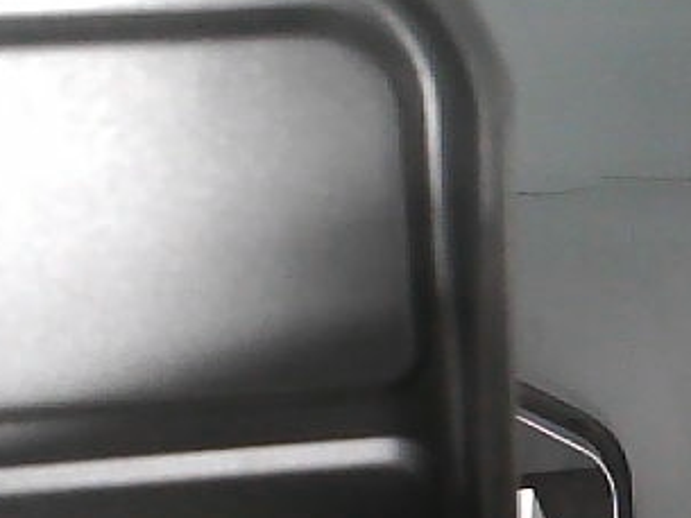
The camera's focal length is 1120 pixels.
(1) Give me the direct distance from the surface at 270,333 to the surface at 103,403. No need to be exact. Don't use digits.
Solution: two centimetres
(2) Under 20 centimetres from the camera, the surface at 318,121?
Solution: yes
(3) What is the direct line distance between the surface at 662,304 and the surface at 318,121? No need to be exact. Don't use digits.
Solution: eighty-nine centimetres
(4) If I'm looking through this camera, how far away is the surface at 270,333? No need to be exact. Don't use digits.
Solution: thirteen centimetres
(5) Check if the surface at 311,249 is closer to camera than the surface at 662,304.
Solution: yes
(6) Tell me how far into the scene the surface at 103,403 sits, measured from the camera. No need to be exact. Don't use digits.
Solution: thirteen centimetres
